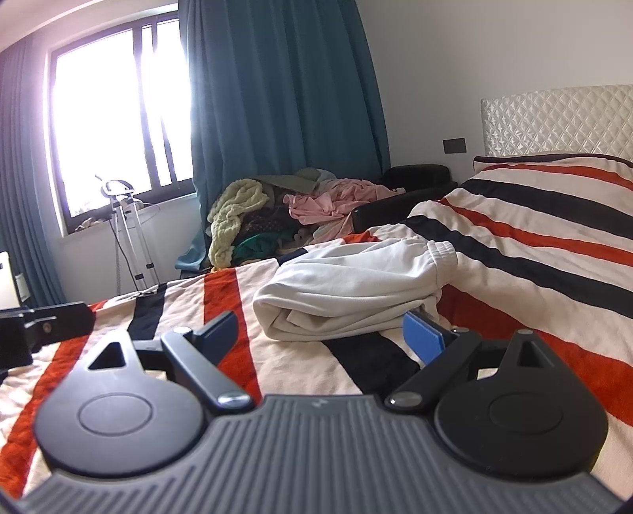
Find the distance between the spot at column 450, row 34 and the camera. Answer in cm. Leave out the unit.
121.7
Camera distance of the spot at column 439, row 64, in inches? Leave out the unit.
54.8
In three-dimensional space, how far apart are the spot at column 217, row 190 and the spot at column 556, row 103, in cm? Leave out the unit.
184.0
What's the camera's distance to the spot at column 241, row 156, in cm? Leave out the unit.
173.4
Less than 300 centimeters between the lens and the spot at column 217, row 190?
yes
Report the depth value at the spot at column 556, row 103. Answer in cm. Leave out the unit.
80.1
